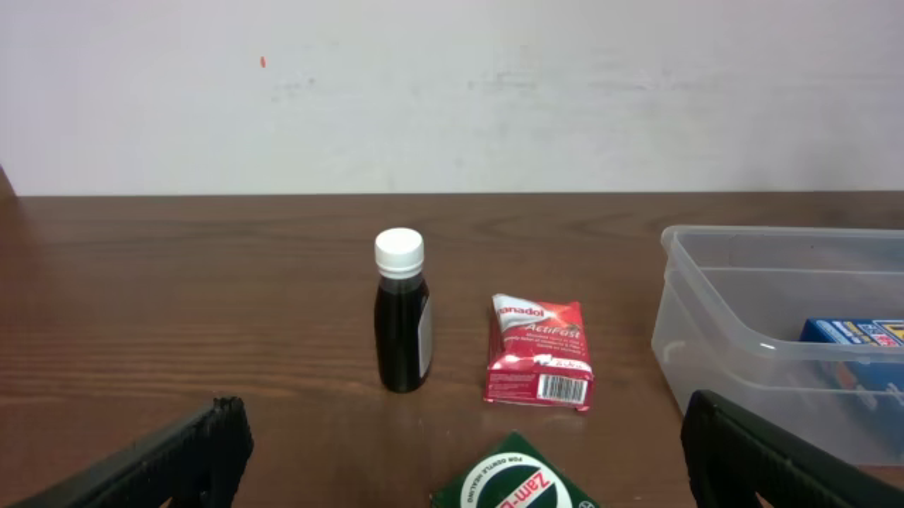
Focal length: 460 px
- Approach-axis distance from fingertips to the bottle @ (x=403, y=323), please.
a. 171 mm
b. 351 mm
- a
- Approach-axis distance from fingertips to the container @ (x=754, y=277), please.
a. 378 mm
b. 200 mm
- b
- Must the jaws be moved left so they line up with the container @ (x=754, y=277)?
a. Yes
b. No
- b
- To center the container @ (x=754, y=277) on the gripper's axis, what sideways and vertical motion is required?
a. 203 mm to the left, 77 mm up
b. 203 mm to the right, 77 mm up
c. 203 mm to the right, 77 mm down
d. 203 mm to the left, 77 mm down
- c
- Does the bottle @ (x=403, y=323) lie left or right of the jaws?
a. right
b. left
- b
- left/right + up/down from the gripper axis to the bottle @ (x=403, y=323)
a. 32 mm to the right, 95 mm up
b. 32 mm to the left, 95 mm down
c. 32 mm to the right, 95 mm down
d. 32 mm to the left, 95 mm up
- b
